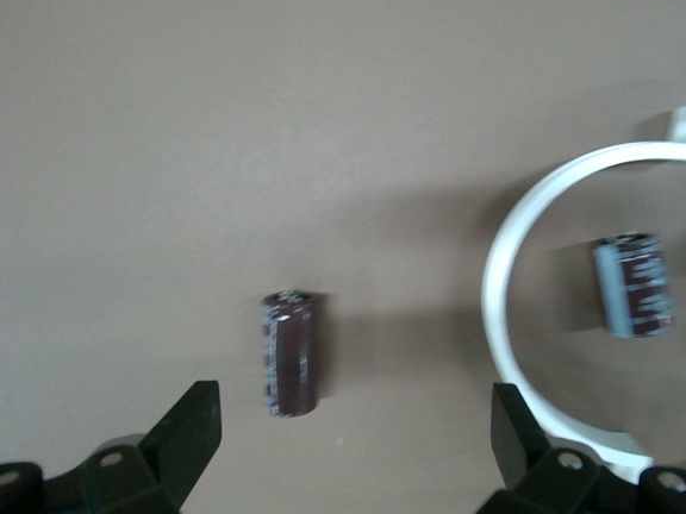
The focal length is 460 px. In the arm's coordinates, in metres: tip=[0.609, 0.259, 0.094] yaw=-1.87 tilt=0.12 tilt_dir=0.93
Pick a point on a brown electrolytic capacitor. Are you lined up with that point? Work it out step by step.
Brown electrolytic capacitor: pixel (290, 311)
Where the gripper would land: (386, 334)
Gap right in the image ≈ -0.049 m
Gap up in the image ≈ 0.017 m
Image right, in the arm's axes = (cos(yaw), sin(yaw)) = (cos(-1.87), sin(-1.87)) = (-0.295, -0.956)
Image up, in the arm's axes = (-sin(yaw), cos(yaw)) = (0.956, -0.295)
Move = gap right × image right + gap up × image up = -0.049 × (-0.295, -0.956) + 0.017 × (0.956, -0.295) = (0.031, 0.042) m
Goal = tip + move = (0.609, 0.259) + (0.031, 0.042) = (0.640, 0.301) m
Length of the move = √(0.031² + 0.042²) = 0.052 m
Lined up (within 0.02 m)? 0.052 ≥ 0.02, so no
